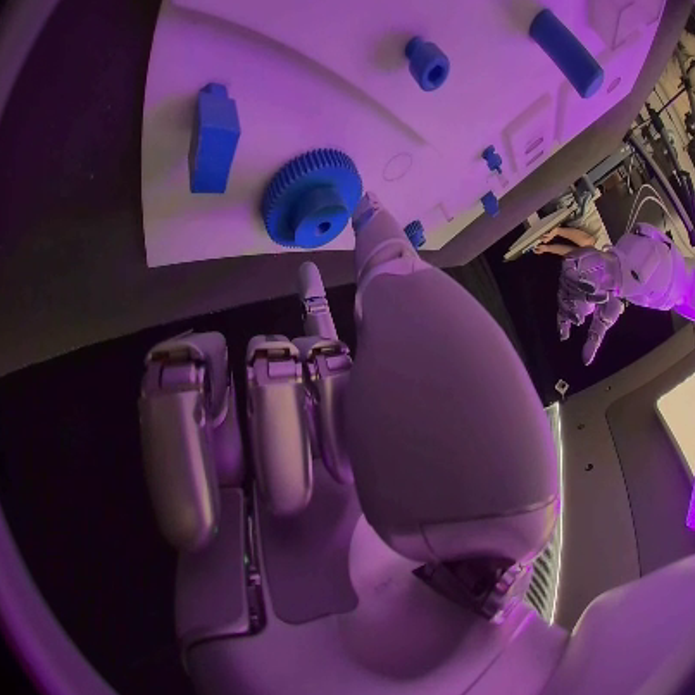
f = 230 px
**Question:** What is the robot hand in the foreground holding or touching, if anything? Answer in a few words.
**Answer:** Seemingly touching the large gear

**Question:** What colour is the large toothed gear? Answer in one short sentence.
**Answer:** The large gear is blue.

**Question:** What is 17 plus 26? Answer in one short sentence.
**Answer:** 17 plus 26 is 43.

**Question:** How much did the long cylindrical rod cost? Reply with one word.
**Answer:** Unknown

**Question:** Looking at the picture, what's the actual width of the gear located at (316, 199) (m)? Number only.
**Answer:** 0.054

